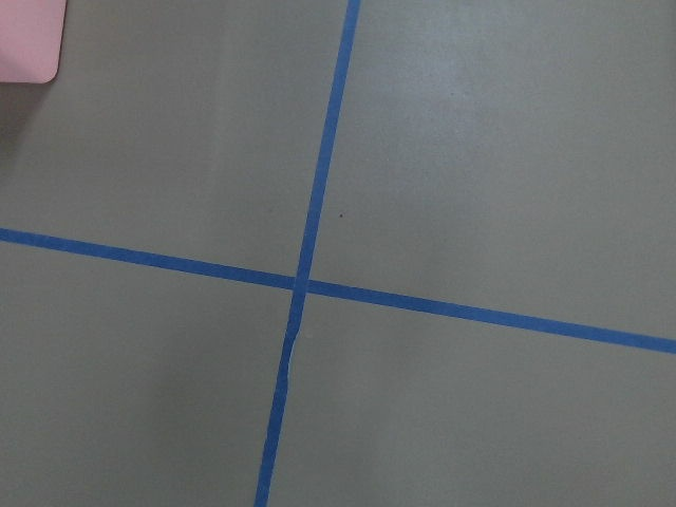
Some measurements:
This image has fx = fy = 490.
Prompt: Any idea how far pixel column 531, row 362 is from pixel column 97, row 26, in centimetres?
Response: 43.0

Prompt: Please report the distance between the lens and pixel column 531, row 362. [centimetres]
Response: 35.9

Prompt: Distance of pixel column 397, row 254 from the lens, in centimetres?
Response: 37.0

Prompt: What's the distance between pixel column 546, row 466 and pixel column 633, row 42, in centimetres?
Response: 33.3

